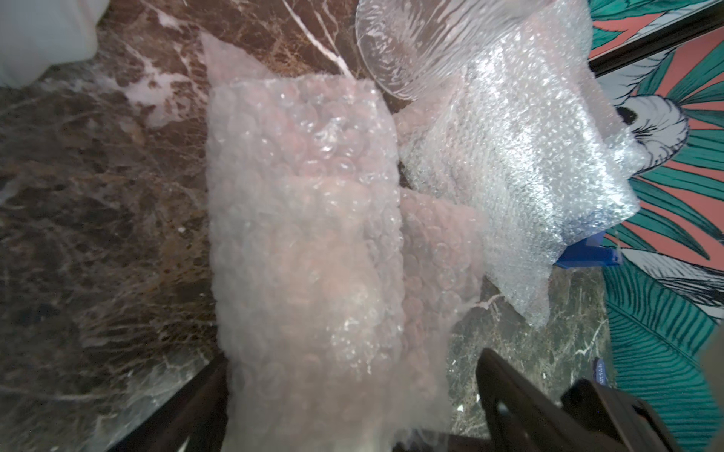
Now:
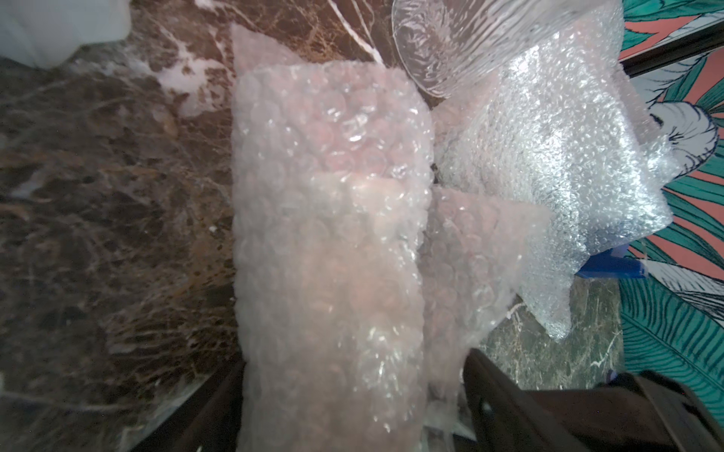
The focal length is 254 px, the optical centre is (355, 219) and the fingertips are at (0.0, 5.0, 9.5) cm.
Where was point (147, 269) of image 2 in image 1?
[118, 268]
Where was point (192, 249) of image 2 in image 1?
[162, 249]
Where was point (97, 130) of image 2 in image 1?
[67, 142]
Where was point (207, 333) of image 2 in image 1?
[178, 326]
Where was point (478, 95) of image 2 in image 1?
[442, 96]
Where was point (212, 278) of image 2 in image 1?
[181, 275]
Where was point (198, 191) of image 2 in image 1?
[166, 195]
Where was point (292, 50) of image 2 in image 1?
[259, 61]
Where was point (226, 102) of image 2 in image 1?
[192, 112]
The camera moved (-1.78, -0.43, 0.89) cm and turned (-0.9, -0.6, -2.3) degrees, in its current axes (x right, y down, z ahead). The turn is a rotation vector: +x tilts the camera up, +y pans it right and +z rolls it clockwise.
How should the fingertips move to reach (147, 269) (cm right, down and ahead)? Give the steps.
Match in image 1: (118, 268)
Lens distortion: small
Without the rotation = (118, 268) rotated by (0.9, 0.6, 2.3) degrees = (122, 254)
Shift in x = 122 - 147 = -25 px
Pixels from centre = 122 - 355 = -233 px
Depth = (focal length · move right - pixels from centre · move ahead) / shift = (254 · (-1.78) - (-233) · 0.89) / (-25) = (-452.12 - (-207.37)) / (-25) = -244.75 / (-25) = 9.8 cm
Right of the camera = (x - centre x) · depth / focal length = (147 - 355) · 9.8 / 254 = -8.0 cm
Down from the camera = (y - centre y) · depth / focal length = (269 - 219) · 9.8 / 254 = 1.9 cm
Offset = (right, down, depth) - fingertips = (-8.0, 1.9, 9.8) - (0.0, 5.0, 9.5) = (-8.0, -3.1, 0.3) cm
Between the fingers? no
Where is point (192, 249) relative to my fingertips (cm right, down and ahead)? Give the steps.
Match in image 1: (162, 249)
Lens distortion: small
Without the rotation = (162, 249) rotated by (0.9, 0.6, 2.3) degrees = (165, 237)
Shift in x = 165 - 192 = -27 px
Pixels from centre = 165 - 355 = -190 px
Depth = (focal length · move right - pixels from centre · move ahead) / shift = (254 · (-1.78) - (-190) · 0.89) / (-27) = (-452.12 - (-169.1)) / (-27) = -283.02 / (-27) = 10.5 cm
Right of the camera = (x - centre x) · depth / focal length = (192 - 355) · 10.5 / 254 = -6.7 cm
Down from the camera = (y - centre y) · depth / focal length = (249 - 219) · 10.5 / 254 = 1.2 cm
Offset = (right, down, depth) - fingertips = (-6.7, 1.2, 10.5) - (0.0, 5.0, 9.5) = (-6.7, -3.8, 1.0) cm
Between the fingers? no
